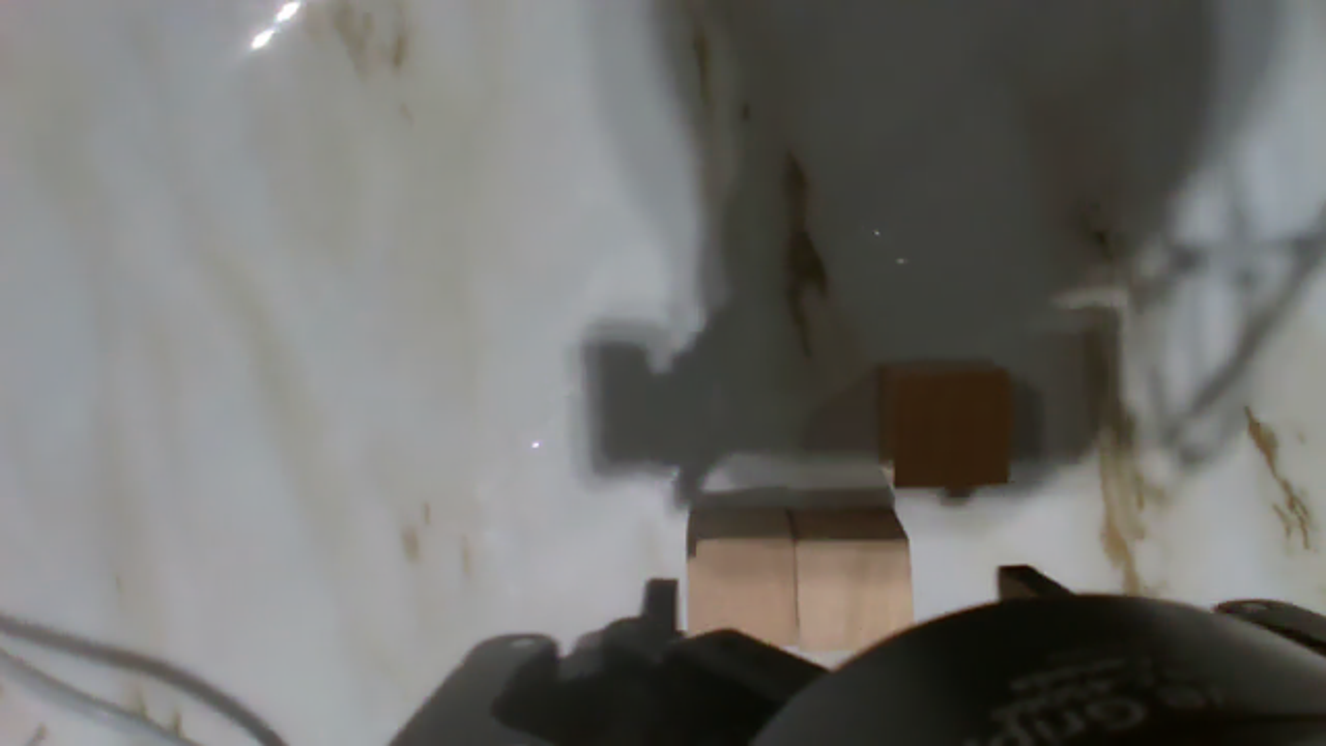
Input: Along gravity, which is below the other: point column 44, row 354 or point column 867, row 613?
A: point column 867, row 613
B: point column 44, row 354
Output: B
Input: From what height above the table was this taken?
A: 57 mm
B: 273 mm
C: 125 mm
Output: B
